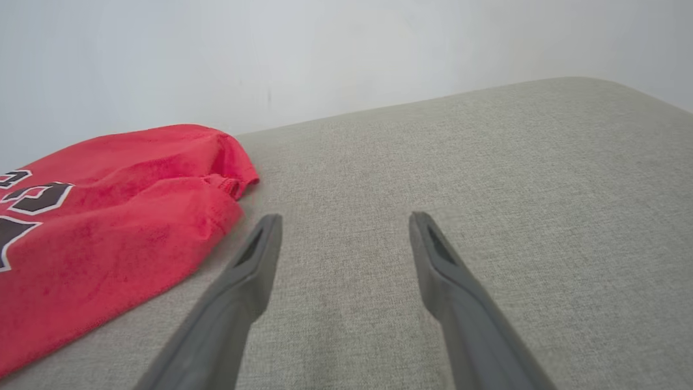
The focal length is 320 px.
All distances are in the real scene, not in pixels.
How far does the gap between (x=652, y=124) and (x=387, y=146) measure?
0.238 meters

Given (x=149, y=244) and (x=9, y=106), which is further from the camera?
(x=9, y=106)

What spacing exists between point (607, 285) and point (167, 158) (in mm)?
312

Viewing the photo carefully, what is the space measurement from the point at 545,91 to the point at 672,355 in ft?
1.085

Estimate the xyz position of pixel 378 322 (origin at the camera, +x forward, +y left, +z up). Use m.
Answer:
(0.156, -0.017, -0.065)

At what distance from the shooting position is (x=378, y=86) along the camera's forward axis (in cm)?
55.6

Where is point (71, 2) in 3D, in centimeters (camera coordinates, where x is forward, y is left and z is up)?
(49.2, 42.0, 29.5)

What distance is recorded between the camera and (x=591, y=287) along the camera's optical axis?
150mm

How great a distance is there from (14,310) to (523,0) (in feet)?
2.182

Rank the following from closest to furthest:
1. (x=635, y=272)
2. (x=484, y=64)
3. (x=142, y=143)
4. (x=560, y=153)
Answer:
(x=635, y=272) < (x=560, y=153) < (x=142, y=143) < (x=484, y=64)

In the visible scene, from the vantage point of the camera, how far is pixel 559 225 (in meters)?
0.185

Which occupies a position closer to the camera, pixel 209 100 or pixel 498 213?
pixel 498 213

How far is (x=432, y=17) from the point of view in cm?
50.3

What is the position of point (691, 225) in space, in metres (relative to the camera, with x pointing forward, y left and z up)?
(0.169, -0.202, -0.017)

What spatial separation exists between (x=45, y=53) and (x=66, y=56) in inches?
1.40

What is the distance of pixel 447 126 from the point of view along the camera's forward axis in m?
0.315

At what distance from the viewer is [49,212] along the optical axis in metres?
0.212

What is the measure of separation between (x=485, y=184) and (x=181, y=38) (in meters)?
0.525

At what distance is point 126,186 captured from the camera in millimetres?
243

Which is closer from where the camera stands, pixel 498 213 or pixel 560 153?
pixel 498 213

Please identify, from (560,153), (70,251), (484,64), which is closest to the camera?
(70,251)

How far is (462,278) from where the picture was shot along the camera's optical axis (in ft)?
0.259

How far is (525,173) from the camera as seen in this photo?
9.07 inches
